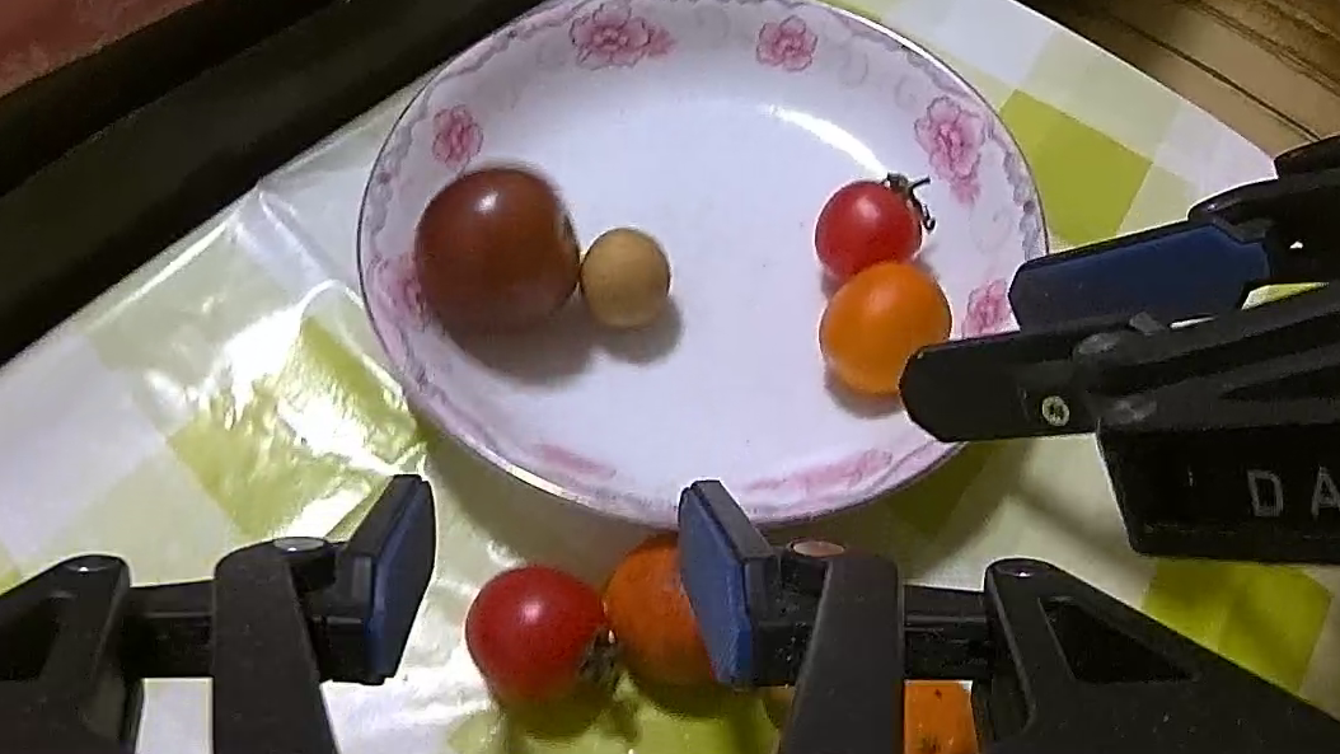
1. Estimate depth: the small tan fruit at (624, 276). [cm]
23.8 centimeters.
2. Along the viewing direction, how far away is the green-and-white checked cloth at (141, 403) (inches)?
9.9 inches.
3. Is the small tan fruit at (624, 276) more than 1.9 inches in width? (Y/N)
N.
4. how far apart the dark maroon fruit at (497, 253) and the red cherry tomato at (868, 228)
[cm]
9.7 centimeters.
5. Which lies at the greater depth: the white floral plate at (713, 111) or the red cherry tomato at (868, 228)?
The white floral plate.
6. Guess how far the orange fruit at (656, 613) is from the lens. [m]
0.187 meters.
